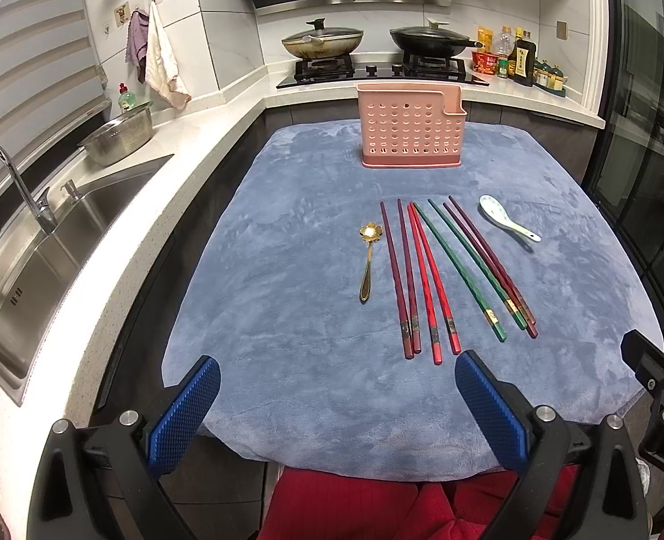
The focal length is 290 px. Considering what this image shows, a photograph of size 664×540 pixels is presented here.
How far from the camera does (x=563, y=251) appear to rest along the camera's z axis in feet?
1.039

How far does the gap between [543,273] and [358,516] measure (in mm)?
355

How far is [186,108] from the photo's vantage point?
78.2cm

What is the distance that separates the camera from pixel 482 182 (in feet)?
1.425

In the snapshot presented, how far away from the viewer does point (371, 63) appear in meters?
1.056

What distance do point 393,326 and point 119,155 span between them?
0.849 m

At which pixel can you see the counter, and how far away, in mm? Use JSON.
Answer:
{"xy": [114, 229], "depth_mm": 364}

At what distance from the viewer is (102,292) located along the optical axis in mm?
273

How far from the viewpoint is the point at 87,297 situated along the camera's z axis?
0.886ft

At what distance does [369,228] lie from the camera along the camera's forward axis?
0.377 metres

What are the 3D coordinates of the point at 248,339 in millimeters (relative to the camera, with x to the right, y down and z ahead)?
(-90, 75, 296)

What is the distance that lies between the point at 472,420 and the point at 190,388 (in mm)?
234

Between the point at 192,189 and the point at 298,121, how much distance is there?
54.3 cm

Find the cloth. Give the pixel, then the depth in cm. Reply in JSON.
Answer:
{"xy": [316, 257], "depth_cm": 36.1}

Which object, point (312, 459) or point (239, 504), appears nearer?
point (312, 459)

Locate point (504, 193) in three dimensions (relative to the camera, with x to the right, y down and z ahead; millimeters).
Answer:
(291, -130, 413)

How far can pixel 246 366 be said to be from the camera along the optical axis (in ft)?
0.906

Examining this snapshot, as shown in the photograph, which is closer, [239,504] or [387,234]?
[387,234]
